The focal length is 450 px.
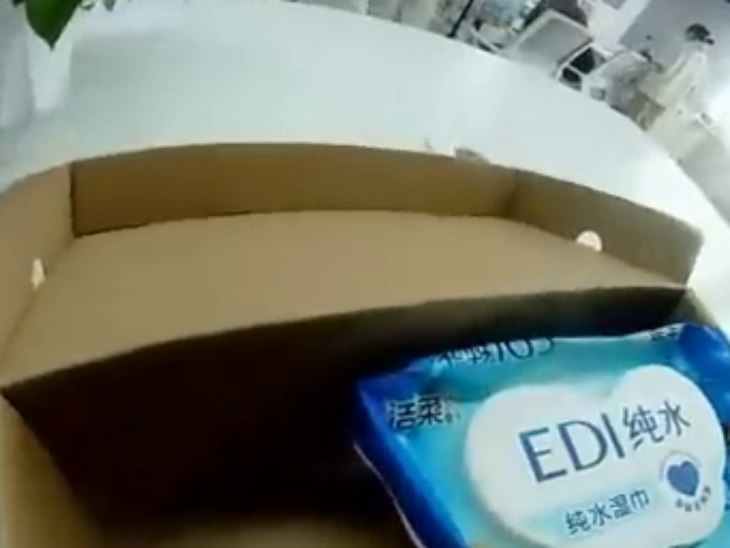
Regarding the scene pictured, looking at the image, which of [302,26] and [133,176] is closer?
[133,176]

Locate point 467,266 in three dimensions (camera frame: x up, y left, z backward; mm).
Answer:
(3, -39, -169)

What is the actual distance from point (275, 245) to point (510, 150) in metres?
0.375

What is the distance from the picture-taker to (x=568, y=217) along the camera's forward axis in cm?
27.8

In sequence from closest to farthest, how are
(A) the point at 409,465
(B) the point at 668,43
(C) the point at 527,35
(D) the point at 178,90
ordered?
1. (A) the point at 409,465
2. (D) the point at 178,90
3. (C) the point at 527,35
4. (B) the point at 668,43

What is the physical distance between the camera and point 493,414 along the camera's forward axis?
13.0 centimetres

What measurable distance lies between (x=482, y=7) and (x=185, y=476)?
410.0cm

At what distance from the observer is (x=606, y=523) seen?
10.4 centimetres

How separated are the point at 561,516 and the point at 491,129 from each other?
0.476 meters

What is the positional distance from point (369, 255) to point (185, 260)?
0.227 ft

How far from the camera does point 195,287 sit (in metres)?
0.129

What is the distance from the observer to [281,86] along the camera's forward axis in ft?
1.413

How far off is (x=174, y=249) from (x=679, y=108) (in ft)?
12.531

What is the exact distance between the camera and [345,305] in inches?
4.78

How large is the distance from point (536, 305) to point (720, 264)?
0.568 metres

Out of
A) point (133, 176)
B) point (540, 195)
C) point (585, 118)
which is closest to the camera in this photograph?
point (133, 176)

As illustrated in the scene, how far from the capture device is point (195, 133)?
1.090 feet

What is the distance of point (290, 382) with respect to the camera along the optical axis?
128mm

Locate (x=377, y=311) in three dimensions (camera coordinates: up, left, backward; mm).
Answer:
(-10, -4, -123)

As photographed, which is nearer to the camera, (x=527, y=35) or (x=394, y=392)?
(x=394, y=392)

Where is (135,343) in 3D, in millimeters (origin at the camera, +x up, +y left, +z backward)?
(-12, 54, -95)

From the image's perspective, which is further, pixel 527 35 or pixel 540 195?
pixel 527 35

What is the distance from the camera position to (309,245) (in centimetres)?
18.1
